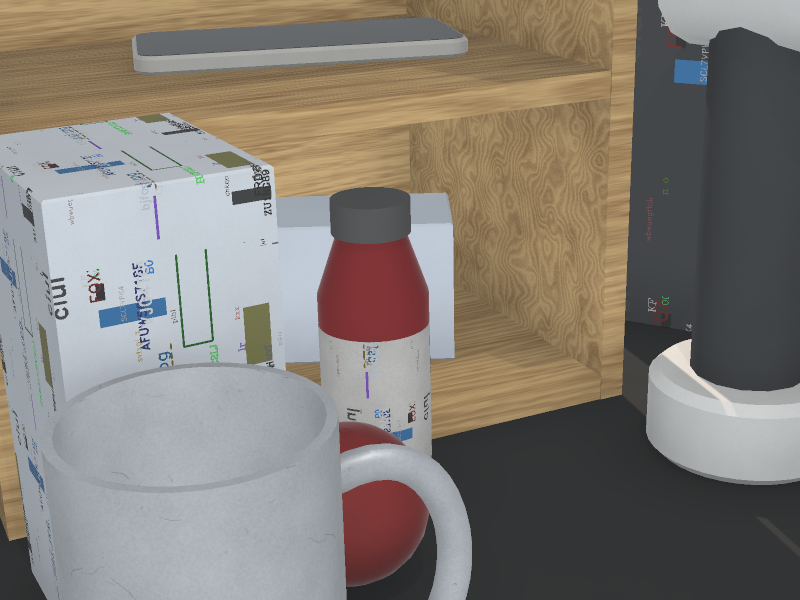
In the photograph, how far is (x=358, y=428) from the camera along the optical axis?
442 mm

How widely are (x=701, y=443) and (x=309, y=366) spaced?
189mm

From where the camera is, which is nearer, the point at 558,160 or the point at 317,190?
the point at 558,160

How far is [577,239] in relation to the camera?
0.586 metres

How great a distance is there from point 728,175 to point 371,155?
27.5 centimetres

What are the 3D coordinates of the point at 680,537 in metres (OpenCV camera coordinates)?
(0.104, 0.088, 0.478)

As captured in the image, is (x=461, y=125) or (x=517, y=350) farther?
(x=461, y=125)

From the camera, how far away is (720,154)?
49.1 centimetres

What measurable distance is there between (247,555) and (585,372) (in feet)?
1.021

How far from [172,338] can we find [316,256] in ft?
0.738

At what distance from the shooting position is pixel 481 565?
46.3 cm

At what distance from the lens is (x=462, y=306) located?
675 millimetres

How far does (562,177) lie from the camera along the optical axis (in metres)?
0.588

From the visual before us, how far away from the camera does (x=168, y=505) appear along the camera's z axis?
0.975ft

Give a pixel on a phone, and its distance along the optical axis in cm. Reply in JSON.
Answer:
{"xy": [294, 45], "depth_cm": 56.7}

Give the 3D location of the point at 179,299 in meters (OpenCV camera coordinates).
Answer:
(-0.063, 0.000, 0.366)

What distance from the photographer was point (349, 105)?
19.38 inches
